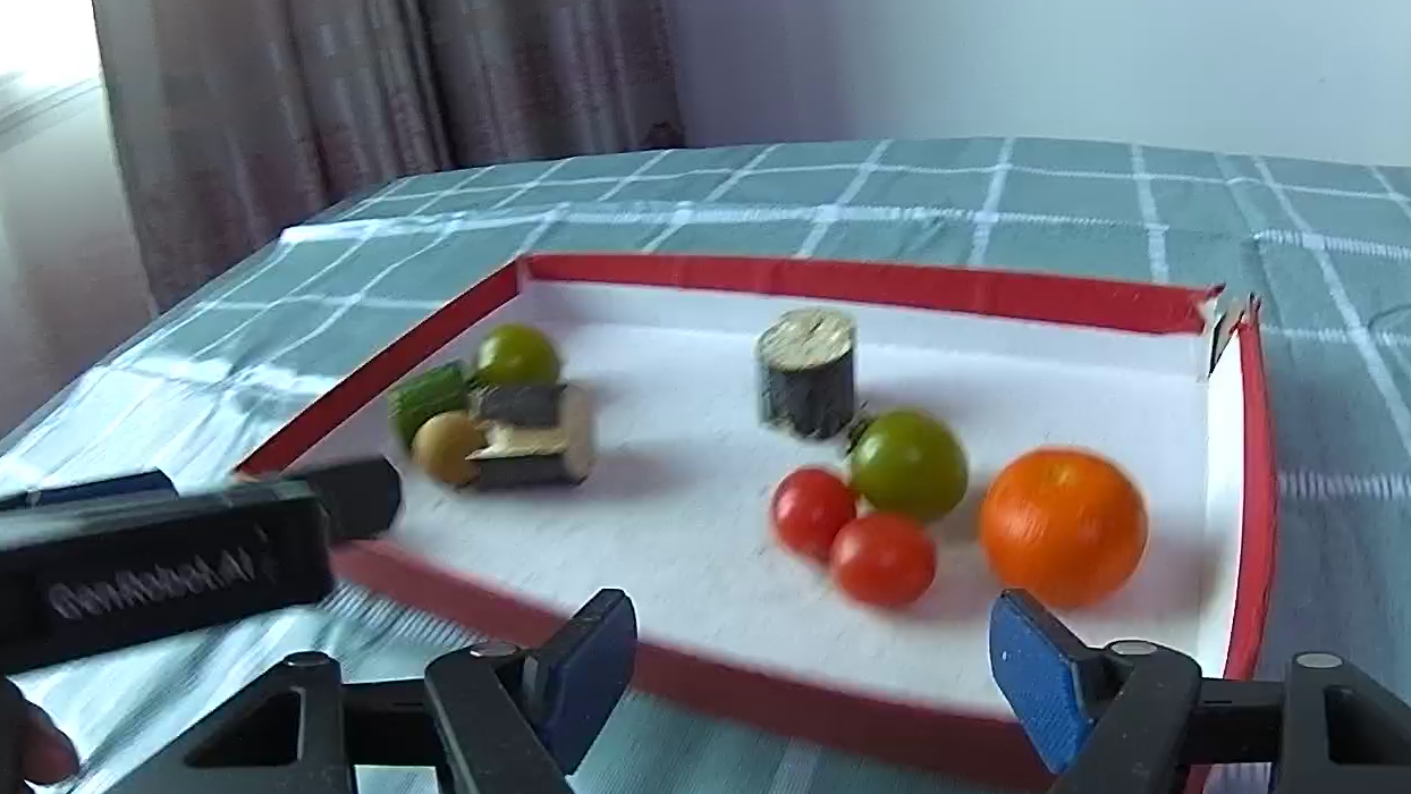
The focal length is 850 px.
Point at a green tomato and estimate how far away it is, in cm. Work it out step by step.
Position in the image: (910, 465)
Edges: (848, 447), (968, 479)
Size in pixels = sqrt((968 - 848)**2 + (479 - 447)**2) = 124 px
Actual size ~ 3.6 cm
Distance = focal length * actual size / size in pixels = 850 * 3.6 / 124 = 24.7 cm
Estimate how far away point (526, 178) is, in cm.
64.6
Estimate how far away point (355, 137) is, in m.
0.854
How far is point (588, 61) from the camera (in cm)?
120.3
